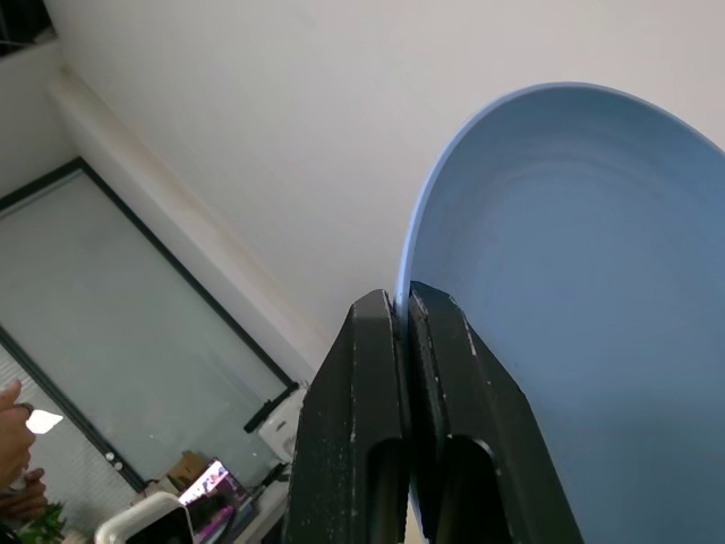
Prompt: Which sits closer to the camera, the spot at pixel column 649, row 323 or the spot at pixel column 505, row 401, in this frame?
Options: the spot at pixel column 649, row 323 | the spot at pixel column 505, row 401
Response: the spot at pixel column 505, row 401

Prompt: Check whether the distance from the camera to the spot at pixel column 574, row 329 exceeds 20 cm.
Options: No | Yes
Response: No

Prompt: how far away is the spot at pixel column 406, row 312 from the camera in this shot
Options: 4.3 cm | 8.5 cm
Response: 8.5 cm

